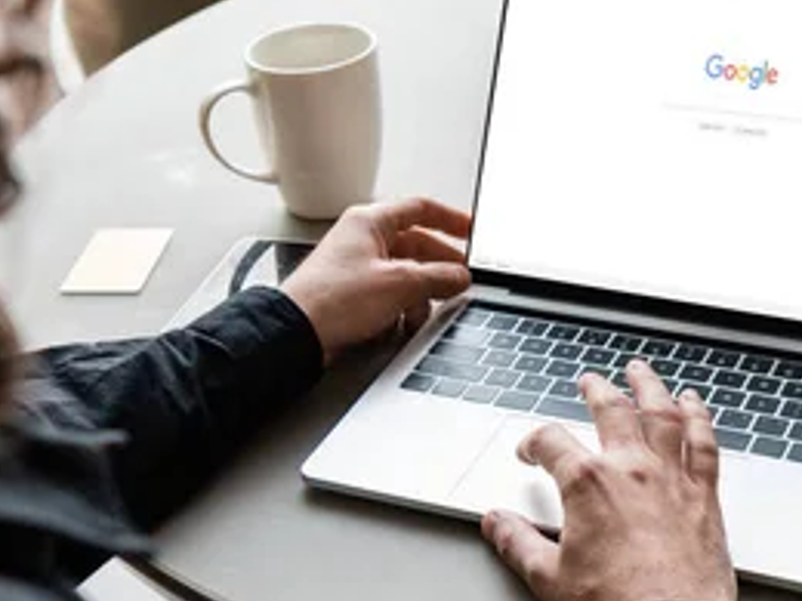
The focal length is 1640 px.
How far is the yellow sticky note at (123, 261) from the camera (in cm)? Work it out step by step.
Endpoints: (61, 292), (171, 230)
Physical size ≈ 8.8 cm
Size in pixels = √((171 - 61)² + (292 - 230)²) = 126 px
Distance from the camera = focal length × physical size / size in pixels = 1640 × 8.8 / 126 = 114.5 cm
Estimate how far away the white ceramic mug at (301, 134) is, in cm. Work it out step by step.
Endpoints: (303, 24), (303, 220)
Physical size ≈ 13.7 cm
Size in pixels = 220 - 24 = 196 px
Distance from the camera = focal length × physical size / size in pixels = 1640 × 13.7 / 196 = 114.6 cm
